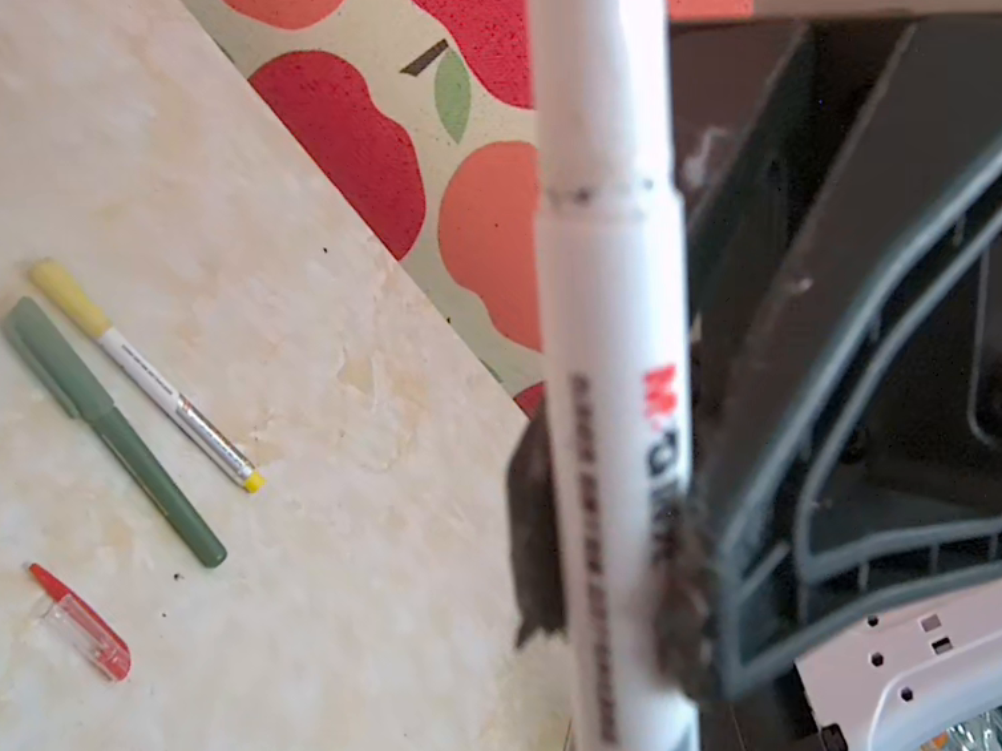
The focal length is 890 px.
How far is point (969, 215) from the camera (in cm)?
9.2
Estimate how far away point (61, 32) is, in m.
0.536
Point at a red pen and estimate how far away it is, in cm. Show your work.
Location: (100, 641)
Edge pixels: (29, 572), (128, 672)
Size in pixels = sqrt((128 - 29)^2 + (672 - 572)^2) = 141 px
Physical size: about 5.1 cm
Depth = focal length * physical size / size in pixels = 890 * 5.1 / 141 = 32.2 cm
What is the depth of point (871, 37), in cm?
11.7
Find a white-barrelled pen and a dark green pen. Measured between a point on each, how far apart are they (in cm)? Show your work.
White-barrelled pen: pixel (613, 247), depth: about 5.9 cm
Dark green pen: pixel (37, 342), depth: about 38.9 cm
Offset in the image plane: about 22.6 cm
Depth offset = 38.9 - 5.9 = 33.0 cm
Distance = sqrt(offset in the image plane^2 + depth offset^2) = sqrt(22.6^2 + 33.0^2) = 40.0 cm
